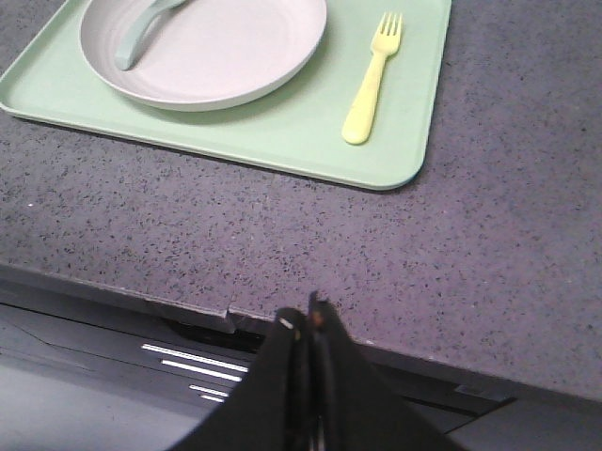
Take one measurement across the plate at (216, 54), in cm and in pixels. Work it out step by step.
Actual size ≈ 19.6 cm
Edges: (84, 55), (310, 55)
Size in pixels = 310 - 84 = 226 px
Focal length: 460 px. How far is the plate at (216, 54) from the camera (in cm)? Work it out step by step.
Depth = focal length · actual size / size in pixels = 460 · 19.6 / 226 = 39.9 cm
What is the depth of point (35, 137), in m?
0.396
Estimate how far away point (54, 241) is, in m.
0.341
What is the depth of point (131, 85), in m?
0.406
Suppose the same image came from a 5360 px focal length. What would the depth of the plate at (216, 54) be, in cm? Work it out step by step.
Depth = focal length · actual size / size in pixels = 5360 · 19.6 / 226 = 464.8 cm
